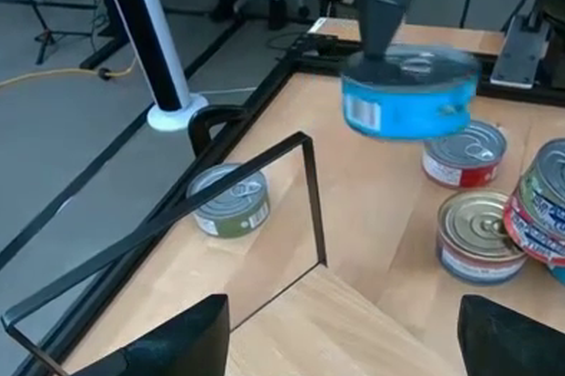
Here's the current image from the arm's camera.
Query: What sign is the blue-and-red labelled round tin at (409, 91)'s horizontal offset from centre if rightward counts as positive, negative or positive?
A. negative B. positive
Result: B.
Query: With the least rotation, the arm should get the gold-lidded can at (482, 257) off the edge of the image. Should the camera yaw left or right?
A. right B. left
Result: B.
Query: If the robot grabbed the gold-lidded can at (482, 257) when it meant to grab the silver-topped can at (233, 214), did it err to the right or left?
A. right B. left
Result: A.
